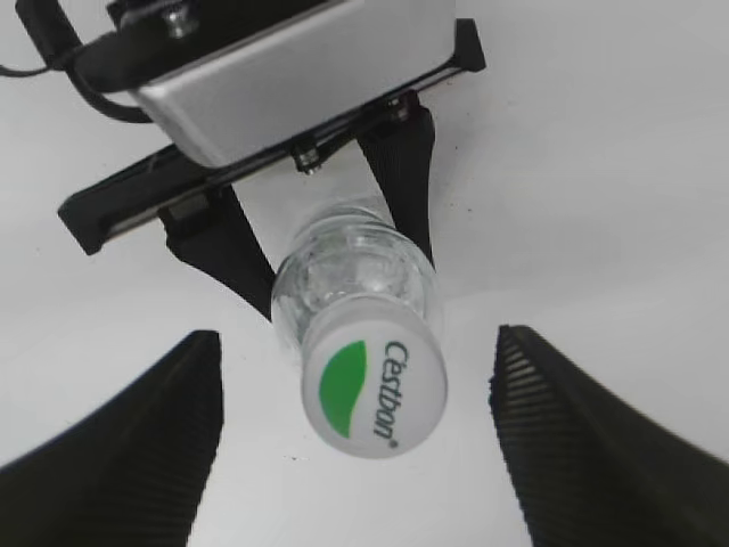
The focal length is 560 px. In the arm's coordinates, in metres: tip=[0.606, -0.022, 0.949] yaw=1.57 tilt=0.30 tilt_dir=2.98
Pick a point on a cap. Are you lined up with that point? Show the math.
Cap: at (375, 399)
Going straight down, the gripper lands at: (361, 370)
Gap right in the image ≈ 0.002 m
Gap up in the image ≈ -0.004 m
Image right, in the arm's axes = (cos(yaw), sin(yaw)) = (cos(1.57), sin(1.57)) = (0.001, 1.000)
Image up, in the arm's axes = (-sin(yaw), cos(yaw)) = (-1.000, 0.001)
Move = gap right * image right + gap up * image up = 0.002 * (0.001, 1.000) + (-0.004) * (-1.000, 0.001) = (0.004, 0.002) m
New position = tip + move = (0.606, -0.022) + (0.004, 0.002) = (0.610, -0.020) m
Length of the move = sqrt(0.004^2 + 0.002^2) = 0.004 m
Lined up (within 0.02 m)? 0.004 < 0.02, so yes
